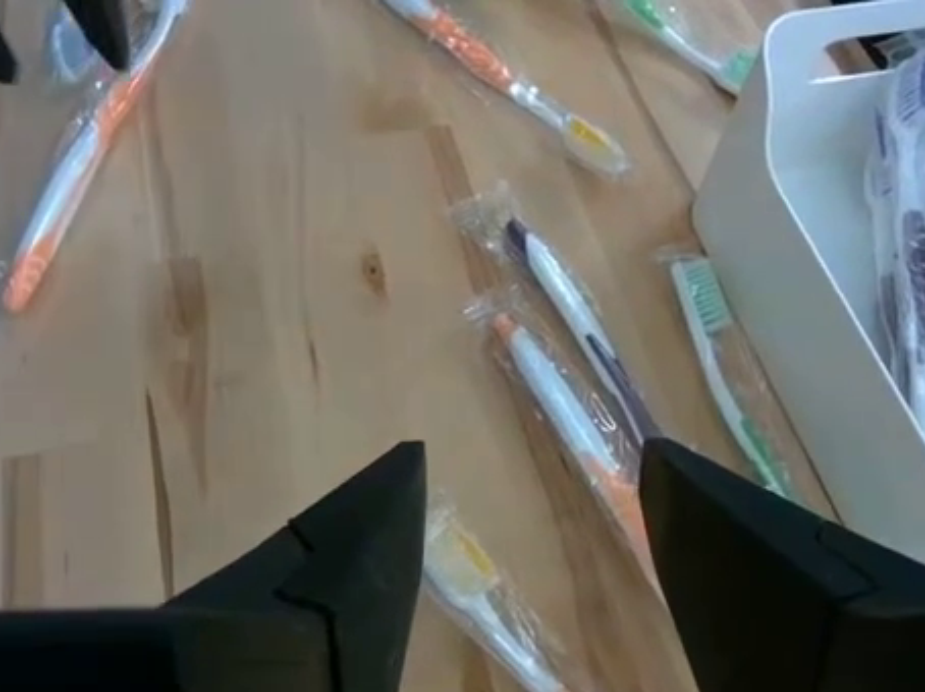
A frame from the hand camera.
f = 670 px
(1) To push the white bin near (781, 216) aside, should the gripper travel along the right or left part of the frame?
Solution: right
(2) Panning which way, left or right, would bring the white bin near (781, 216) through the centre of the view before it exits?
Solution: right
